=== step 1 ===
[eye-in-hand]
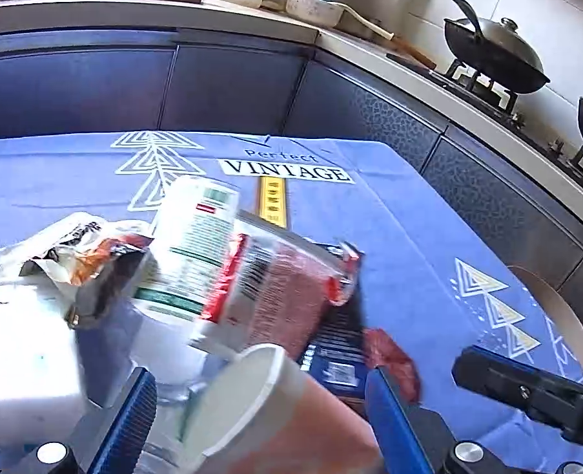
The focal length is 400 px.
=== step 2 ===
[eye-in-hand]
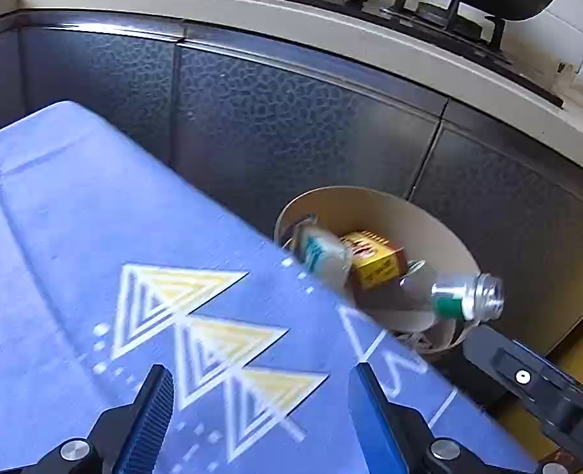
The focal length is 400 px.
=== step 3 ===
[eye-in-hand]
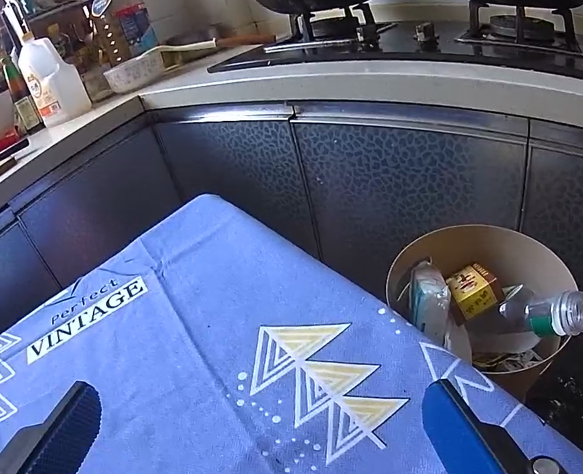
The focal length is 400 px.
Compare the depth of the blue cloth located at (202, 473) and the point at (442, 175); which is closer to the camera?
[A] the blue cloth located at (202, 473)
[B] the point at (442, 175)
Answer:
A
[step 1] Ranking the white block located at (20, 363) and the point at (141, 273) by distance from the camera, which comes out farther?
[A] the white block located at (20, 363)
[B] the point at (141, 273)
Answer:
B
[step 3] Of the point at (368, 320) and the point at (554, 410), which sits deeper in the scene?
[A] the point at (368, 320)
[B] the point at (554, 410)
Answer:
B
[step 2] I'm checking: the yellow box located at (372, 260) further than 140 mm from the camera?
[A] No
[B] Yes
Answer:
B
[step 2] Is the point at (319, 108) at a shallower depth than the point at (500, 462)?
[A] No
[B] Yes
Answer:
A
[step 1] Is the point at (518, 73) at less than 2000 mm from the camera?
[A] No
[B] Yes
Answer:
B
